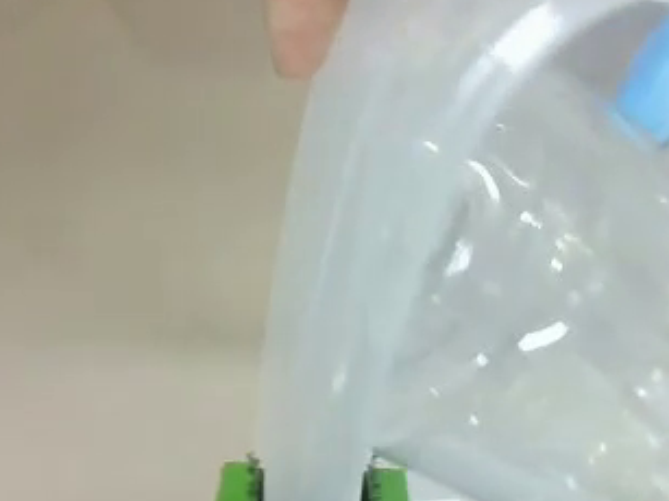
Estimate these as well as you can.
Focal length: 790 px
Range to the spot at <27, 251> (centimetres)?
approx. 30.1cm
How far away does the spot at <99, 105> sit from the point where this was shot (centimetres)?
approx. 28.3cm
Find the depth of the spot at <258, 347>. Measure in centimetres.
approx. 35.8cm
I want to know how far the spot at <83, 310> is from the camera. Measure in centimetres.
approx. 32.2cm
